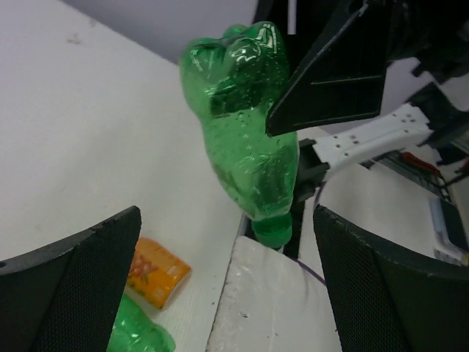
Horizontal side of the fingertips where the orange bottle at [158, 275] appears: left
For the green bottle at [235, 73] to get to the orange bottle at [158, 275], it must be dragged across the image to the left.
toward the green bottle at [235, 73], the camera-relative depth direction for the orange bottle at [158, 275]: closer
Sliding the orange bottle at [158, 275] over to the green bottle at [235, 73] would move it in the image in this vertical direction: up.
